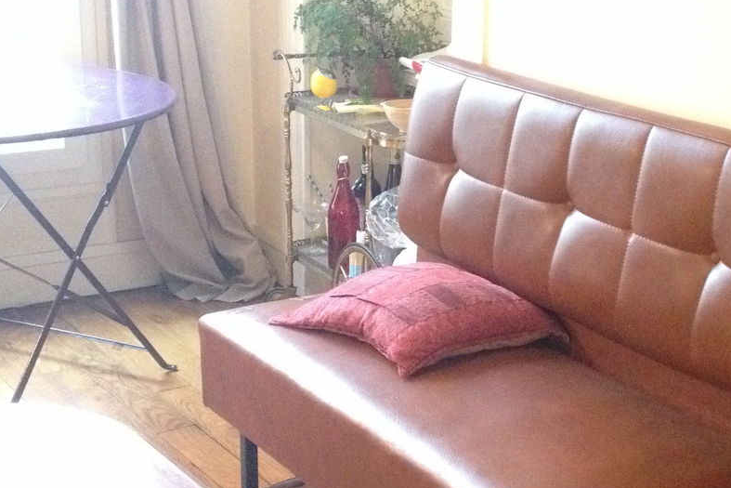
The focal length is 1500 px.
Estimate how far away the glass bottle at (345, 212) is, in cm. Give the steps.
Edges: (338, 158), (338, 263)
Physical size ≈ 28.4 cm
Size in pixels = 263 - 158 = 105 px
Depth = focal length · physical size / size in pixels = 1500 · 28.4 / 105 = 405.7 cm
